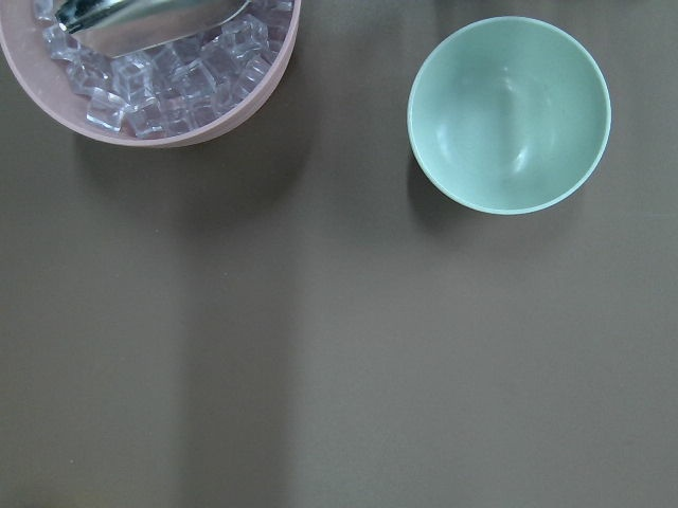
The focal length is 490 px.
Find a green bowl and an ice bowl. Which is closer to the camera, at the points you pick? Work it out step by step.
Green bowl: at (509, 115), depth ≈ 38.2 cm
Ice bowl: at (149, 75), depth ≈ 34.6 cm
Depths: 34.6 < 38.2
Closer to the camera: ice bowl
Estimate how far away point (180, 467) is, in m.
0.40
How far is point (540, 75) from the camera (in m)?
0.36
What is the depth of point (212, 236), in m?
0.40
